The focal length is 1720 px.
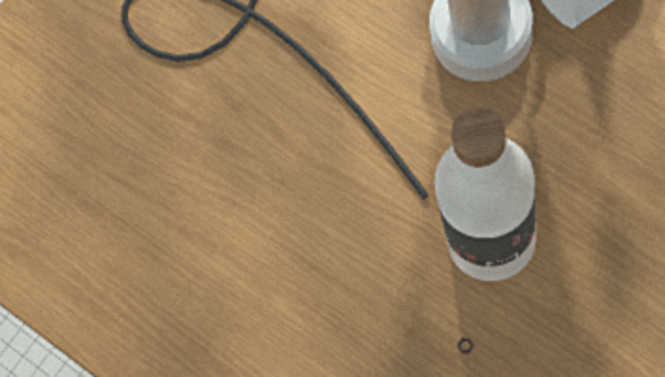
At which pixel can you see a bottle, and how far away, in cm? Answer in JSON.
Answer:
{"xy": [486, 198], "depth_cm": 102.5}

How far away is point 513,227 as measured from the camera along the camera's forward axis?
106.6 centimetres

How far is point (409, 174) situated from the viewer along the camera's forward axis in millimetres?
1204

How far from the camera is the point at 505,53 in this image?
1.19 meters

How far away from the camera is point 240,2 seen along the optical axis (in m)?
1.26

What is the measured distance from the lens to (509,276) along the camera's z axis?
117.7 cm

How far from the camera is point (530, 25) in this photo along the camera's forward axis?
119.6 centimetres
